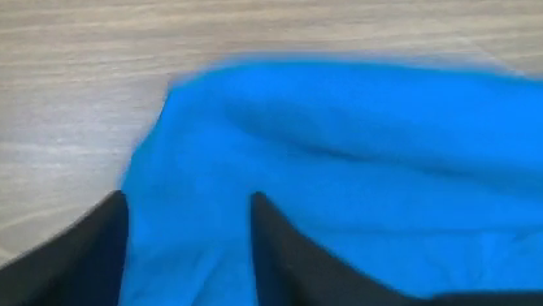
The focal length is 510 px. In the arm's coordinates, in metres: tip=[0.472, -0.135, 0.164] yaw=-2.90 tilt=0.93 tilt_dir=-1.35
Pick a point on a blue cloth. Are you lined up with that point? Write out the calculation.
Blue cloth: pixel (442, 179)
Where the gripper would land if it went straight down: (192, 178)
Gap right in the picture ~ 0.145 m
Gap up in the picture ~ -0.002 m
Picture right, in the arm's axes = (cos(yaw), sin(yaw)) = (cos(-2.90), sin(-2.90)) = (-0.971, -0.239)
Picture up, in the arm's axes = (-sin(yaw), cos(yaw)) = (0.239, -0.971)
Move = gap right * picture right + gap up * picture up = 0.145 * (-0.971, -0.239) + (-0.002) * (0.239, -0.971) = (-0.141, -0.033) m
Goal = tip + move = (0.472, -0.135) + (-0.141, -0.033) = (0.331, -0.168) m
Length of the move = sqrt((-0.141)**2 + (-0.033)**2) = 0.145 m
Lined up (within 0.02 m)? 0.145 >= 0.02, so no
